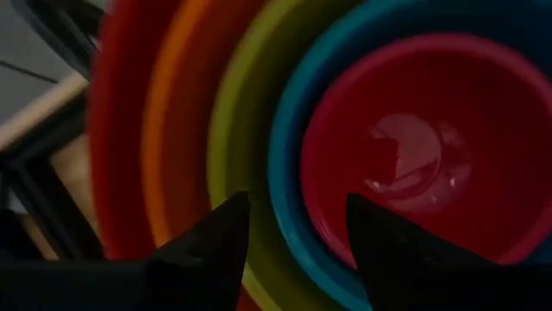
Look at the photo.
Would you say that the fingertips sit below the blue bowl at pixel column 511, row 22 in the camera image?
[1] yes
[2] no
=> [1]
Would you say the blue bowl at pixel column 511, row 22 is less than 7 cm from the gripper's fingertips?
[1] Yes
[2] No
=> [2]
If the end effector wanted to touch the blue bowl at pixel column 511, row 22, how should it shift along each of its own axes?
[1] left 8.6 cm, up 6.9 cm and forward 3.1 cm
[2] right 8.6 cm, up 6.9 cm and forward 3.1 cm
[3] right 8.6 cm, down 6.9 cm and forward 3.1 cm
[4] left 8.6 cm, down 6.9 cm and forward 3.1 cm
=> [2]
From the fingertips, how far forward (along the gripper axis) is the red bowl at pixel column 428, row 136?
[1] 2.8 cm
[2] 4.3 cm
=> [2]
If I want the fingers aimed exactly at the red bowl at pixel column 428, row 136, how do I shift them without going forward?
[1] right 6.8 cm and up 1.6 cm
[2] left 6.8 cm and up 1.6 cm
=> [1]
